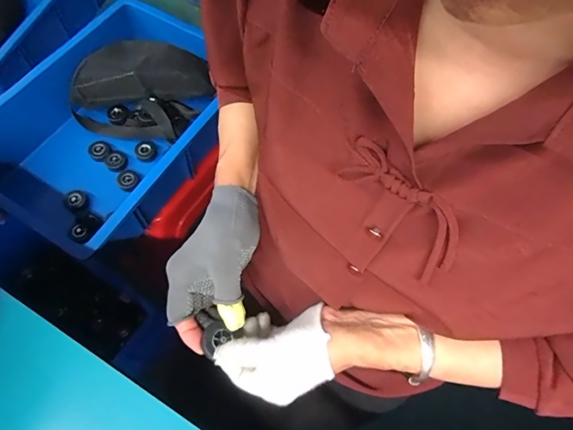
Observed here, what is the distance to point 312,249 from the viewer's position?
1.120 ft

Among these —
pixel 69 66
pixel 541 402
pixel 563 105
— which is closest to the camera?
pixel 563 105

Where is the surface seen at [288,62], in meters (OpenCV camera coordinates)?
(0.001, -0.103, 0.251)

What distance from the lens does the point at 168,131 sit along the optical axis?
0.653 metres

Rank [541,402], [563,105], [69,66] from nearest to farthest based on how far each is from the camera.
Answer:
1. [563,105]
2. [541,402]
3. [69,66]

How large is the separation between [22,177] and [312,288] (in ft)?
1.943

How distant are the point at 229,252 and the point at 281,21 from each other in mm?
204

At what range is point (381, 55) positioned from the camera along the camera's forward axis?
17.7 centimetres

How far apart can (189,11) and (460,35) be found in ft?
5.303

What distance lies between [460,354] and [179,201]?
502 mm

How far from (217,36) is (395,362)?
13.07 inches

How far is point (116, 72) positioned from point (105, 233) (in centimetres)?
32.3

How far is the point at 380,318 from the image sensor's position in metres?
0.340

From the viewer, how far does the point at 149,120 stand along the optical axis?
2.163ft

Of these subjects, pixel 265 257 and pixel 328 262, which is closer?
pixel 328 262

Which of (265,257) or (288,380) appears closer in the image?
(288,380)

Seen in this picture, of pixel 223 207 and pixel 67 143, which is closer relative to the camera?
pixel 223 207

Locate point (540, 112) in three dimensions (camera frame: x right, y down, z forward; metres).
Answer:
(0.109, -0.044, 0.160)

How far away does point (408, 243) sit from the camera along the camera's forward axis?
0.255 meters

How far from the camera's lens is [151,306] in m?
0.752

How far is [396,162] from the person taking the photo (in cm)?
22.0

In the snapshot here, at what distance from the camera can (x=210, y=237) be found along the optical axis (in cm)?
36.2

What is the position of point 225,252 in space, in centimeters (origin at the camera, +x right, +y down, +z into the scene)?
(-6.0, 3.7, 35.3)
